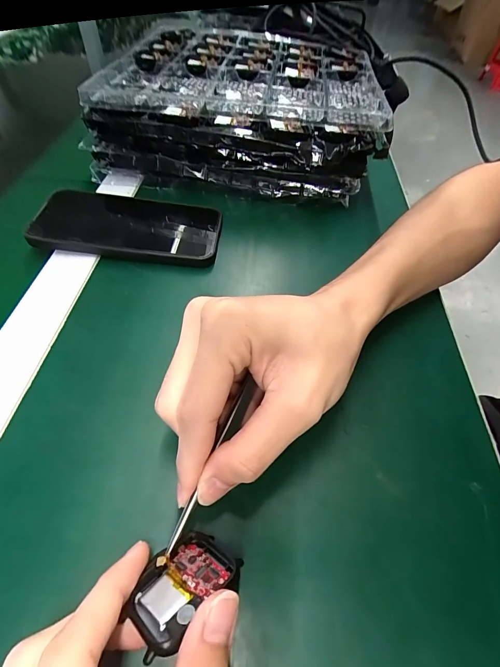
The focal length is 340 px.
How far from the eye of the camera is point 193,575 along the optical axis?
0.151 m

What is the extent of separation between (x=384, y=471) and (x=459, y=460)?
0.049 metres

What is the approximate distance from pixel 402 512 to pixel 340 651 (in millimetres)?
71

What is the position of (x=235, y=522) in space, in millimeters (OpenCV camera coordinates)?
(-8, 102, 182)

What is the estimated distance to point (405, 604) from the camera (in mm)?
162

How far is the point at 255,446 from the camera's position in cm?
15.5

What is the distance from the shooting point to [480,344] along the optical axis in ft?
3.770

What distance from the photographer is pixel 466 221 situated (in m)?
0.270

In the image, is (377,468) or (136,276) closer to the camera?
(377,468)

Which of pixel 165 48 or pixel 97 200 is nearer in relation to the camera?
pixel 97 200

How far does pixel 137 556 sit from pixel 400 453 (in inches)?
6.15

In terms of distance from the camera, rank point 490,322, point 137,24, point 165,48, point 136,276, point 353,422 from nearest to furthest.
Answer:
point 353,422
point 136,276
point 165,48
point 490,322
point 137,24

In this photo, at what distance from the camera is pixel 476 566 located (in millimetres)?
172

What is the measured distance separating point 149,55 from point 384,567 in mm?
539

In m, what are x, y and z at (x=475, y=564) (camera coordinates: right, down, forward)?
(0.116, 0.119, 0.172)

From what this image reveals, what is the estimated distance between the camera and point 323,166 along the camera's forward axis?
1.015 feet

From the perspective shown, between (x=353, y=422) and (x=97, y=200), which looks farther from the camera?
(x=97, y=200)

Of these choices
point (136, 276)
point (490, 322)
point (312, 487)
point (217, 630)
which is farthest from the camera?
point (490, 322)

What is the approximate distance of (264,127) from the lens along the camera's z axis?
30.7cm

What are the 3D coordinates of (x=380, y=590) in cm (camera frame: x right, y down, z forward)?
(6.4, 12.7, 16.5)

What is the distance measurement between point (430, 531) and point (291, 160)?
30.7 cm

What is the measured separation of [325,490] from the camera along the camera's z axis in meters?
0.193
